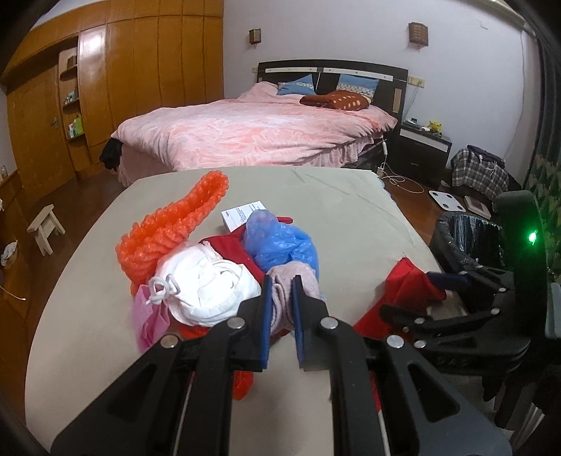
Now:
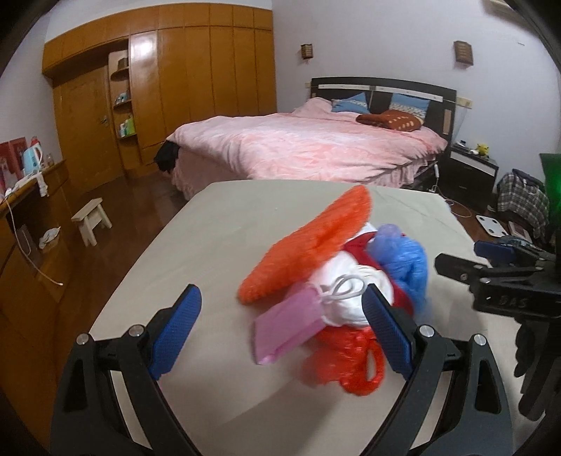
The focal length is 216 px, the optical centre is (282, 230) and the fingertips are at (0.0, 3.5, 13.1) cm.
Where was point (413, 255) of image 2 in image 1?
[287, 245]
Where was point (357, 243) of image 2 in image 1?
[235, 233]
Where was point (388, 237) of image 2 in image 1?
[258, 225]
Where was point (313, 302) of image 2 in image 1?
[143, 303]
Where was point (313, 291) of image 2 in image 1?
[145, 291]
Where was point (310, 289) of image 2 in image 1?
[142, 289]
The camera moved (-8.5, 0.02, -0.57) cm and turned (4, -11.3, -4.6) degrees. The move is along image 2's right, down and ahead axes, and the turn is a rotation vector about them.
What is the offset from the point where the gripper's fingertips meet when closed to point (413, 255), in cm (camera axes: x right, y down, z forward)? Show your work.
Match in image 1: (287, 245)
Lens distortion: too large to triangulate
Estimated depth ~ 17.2 cm
Right of the camera ~ 12.2 cm
Down from the camera ~ 2.4 cm
Offset = (right, down, depth) - fingertips = (12.2, 2.4, 17.2) - (0.0, 3.5, 13.1) = (12.2, -1.1, 4.1) cm
Between the fingers? no
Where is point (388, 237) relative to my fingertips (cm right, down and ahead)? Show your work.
Match in image 1: (258, 225)
Lens distortion: too large to triangulate
Estimated depth ~ 18.6 cm
Right of the camera ~ 10.0 cm
Down from the camera ~ 0.7 cm
Offset = (right, down, depth) - fingertips = (10.0, 0.7, 18.6) - (0.0, 3.5, 13.1) = (10.0, -2.8, 5.5) cm
Between the fingers? no
